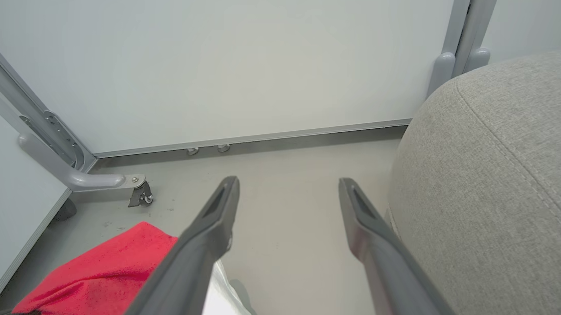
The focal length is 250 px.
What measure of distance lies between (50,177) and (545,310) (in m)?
0.861

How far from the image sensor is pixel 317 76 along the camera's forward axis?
21.83 inches

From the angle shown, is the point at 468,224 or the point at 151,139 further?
the point at 151,139

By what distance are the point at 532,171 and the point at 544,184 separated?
1.3 centimetres

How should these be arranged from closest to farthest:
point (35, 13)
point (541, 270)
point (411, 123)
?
1. point (541, 270)
2. point (411, 123)
3. point (35, 13)

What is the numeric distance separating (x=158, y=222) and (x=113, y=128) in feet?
0.951

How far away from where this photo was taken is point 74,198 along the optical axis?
738 millimetres

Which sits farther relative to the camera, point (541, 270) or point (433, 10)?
point (433, 10)

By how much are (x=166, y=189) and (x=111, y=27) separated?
40.6cm

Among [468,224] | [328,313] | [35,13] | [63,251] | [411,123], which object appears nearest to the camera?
[468,224]

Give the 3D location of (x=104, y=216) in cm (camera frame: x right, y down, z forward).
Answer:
(-47.8, 16.1, 66.5)

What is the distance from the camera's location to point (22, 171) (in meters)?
0.536

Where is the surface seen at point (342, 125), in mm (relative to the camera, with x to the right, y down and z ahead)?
(159, -80, 641)

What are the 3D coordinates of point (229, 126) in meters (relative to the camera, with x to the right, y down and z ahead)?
(-0.133, -0.080, 0.658)

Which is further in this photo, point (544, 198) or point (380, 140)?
point (380, 140)

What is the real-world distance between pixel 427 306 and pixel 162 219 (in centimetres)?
67.0

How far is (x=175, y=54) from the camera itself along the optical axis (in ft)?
1.738

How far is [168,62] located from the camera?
1.781 feet

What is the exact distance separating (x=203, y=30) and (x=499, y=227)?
1.768ft

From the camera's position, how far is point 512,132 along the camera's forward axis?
0.202 meters

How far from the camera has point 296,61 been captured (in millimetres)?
532

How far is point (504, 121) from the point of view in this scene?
21.2 cm

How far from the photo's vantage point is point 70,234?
25.20 inches
